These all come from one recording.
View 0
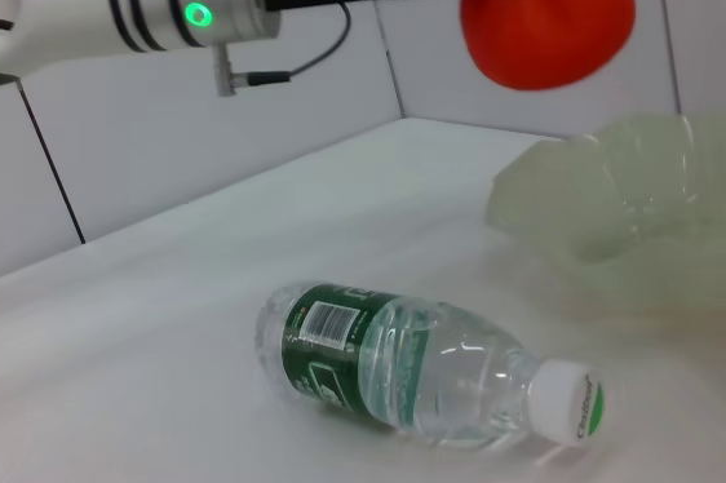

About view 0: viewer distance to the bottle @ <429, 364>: 34.3 cm
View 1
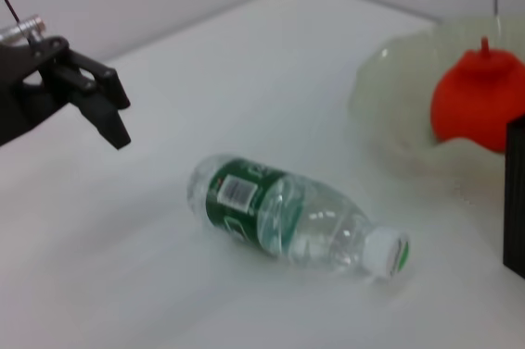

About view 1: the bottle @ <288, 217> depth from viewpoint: 37.8 cm
